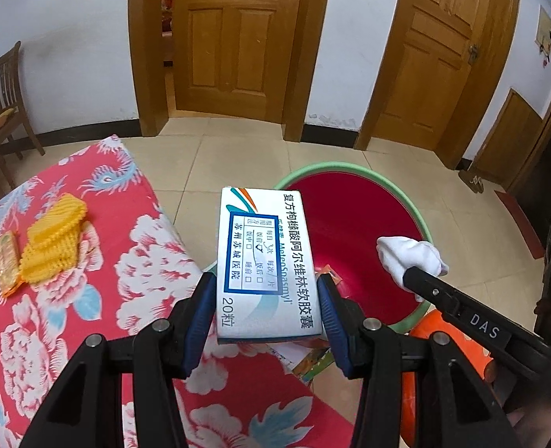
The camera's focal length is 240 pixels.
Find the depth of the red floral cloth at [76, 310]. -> Looks like 6.1 in.
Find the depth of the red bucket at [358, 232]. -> Looks like 16.1 in.
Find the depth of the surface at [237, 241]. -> Looks like 4.8 in.
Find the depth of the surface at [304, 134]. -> Looks like 52.8 in.
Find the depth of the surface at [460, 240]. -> Looks like 41.3 in.
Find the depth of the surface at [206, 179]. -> Looks like 42.7 in.
